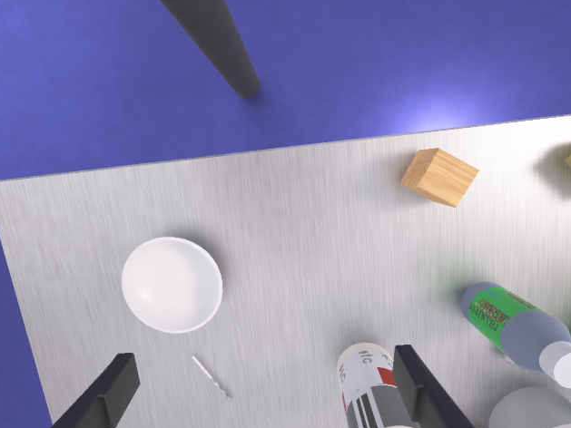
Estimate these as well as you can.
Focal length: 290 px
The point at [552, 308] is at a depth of 31.4 centimetres.
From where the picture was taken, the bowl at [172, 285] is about 31.8 centimetres away.
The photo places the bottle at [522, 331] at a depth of 23.8 centimetres.
